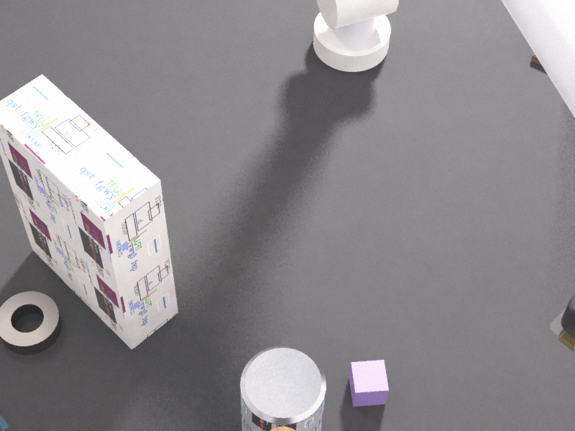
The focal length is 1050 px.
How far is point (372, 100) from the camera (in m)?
1.23
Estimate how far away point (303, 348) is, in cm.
104.7
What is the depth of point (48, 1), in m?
1.31
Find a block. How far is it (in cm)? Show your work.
Pixel: (368, 383)
Opposite edges: (366, 361), (370, 404)
Span in pixels = √((370 − 366)² + (404 − 361)²) = 43 px
Actual span ≈ 4.2 cm
Depth = focal length × actual span / span in pixels = 1050 × 4.2 / 43 = 102.6 cm
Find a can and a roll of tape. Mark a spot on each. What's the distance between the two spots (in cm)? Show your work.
Can: at (282, 391), depth ≈ 90.0 cm
Roll of tape: at (34, 337), depth ≈ 102.6 cm
Offset in the image plane ≈ 24.4 cm
Depth offset = 102.6 − 90.0 = 12.6 cm
Total distance = √(offset in the image plane² + depth offset²) = √(24.4² + 12.6²) = 27.5 cm
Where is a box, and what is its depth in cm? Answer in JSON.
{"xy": [89, 210], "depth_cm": 86.2}
